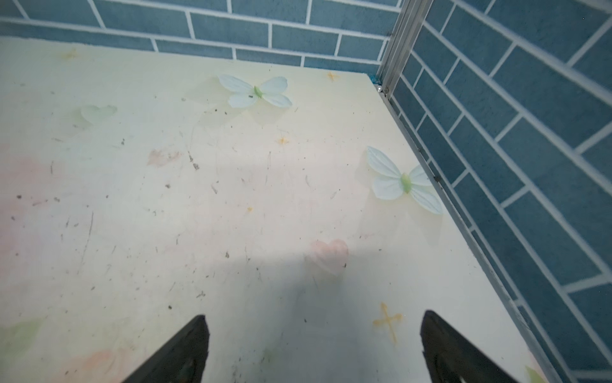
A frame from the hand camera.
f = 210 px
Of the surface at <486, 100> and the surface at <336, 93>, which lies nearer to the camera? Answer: the surface at <486, 100>
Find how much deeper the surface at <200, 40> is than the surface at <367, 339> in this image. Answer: 19.3 cm
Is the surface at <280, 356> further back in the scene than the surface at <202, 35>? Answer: no
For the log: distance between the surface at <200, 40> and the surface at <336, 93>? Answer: 23.9 cm
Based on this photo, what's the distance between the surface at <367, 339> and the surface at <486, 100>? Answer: 30.1 cm
